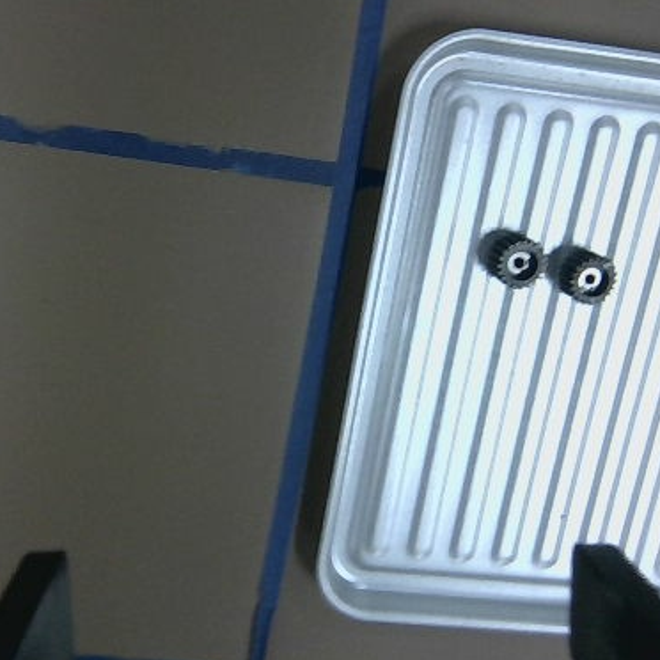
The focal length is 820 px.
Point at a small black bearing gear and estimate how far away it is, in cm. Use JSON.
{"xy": [511, 256], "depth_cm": 33.5}
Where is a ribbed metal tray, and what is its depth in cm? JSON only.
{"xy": [527, 421], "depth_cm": 36.3}
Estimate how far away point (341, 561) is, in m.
0.372
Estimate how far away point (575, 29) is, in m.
0.325
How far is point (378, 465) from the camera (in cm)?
36.2
